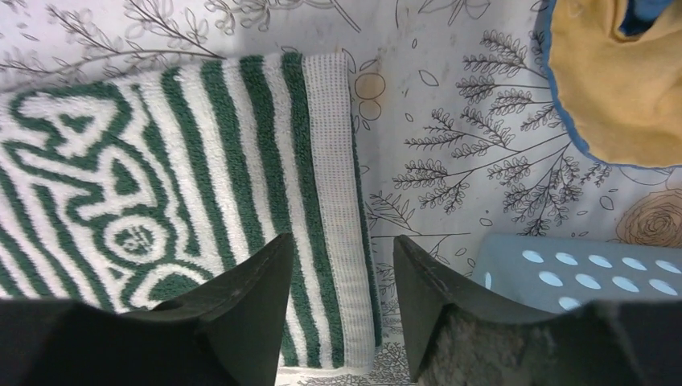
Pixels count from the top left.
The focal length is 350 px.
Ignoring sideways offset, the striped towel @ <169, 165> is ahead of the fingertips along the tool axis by 0.03 m.
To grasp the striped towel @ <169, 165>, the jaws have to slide left.
